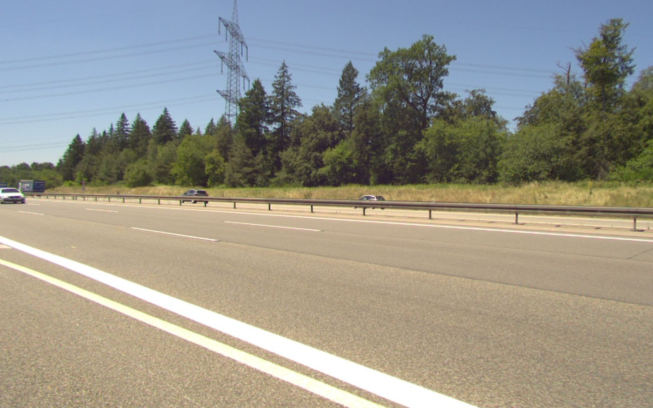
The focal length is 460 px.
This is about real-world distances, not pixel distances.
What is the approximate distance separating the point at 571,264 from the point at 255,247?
6866 mm

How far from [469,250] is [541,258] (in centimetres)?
154

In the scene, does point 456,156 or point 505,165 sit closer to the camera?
point 505,165

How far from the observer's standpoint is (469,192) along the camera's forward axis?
1839 inches

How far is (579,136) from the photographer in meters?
57.0

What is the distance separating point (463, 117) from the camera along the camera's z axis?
7428 cm

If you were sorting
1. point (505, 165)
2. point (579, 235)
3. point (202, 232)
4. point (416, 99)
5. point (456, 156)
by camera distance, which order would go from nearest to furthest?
point (579, 235) → point (202, 232) → point (505, 165) → point (456, 156) → point (416, 99)

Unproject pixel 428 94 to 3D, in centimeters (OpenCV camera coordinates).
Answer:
(1710, -1778, 7590)

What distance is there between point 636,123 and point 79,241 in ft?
213

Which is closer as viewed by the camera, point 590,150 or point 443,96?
point 590,150

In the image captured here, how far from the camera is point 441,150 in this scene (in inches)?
2760

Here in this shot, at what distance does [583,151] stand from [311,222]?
49793 millimetres

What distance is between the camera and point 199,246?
11.7m

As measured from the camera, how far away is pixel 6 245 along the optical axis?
12383 millimetres

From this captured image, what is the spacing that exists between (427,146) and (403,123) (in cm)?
823

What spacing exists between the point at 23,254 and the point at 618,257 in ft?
41.5

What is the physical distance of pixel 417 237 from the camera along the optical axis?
13.1m

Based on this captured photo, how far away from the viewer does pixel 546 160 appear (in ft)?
179

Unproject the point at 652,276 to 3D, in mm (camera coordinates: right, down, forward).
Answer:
(5194, 1117, 7155)

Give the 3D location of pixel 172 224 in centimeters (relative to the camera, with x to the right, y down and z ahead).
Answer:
(-607, 79, 1884)

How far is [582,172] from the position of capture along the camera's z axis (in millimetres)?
55833

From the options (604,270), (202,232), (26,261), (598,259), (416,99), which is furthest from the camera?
(416,99)

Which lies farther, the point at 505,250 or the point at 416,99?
the point at 416,99
